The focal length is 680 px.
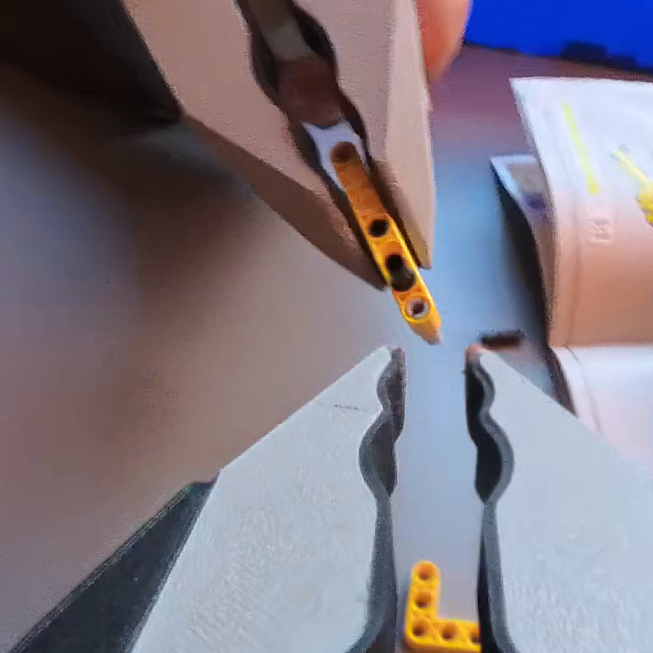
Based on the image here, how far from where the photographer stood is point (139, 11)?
18.9cm

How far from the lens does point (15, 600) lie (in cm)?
18.9

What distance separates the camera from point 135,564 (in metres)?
0.084

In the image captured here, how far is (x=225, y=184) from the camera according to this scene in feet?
0.997

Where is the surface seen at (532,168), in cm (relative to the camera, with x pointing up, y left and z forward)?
(7.1, -9.8, 31.5)

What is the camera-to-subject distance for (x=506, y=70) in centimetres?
37.6

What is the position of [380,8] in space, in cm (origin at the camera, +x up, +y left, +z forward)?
(7.2, -1.5, 17.0)

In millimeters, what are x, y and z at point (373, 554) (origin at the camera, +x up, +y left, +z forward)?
(-28, -6, 81)

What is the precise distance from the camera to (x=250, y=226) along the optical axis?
0.288 m

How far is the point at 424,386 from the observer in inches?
9.33

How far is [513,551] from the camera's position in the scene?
0.258 ft

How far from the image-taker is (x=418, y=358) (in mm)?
245
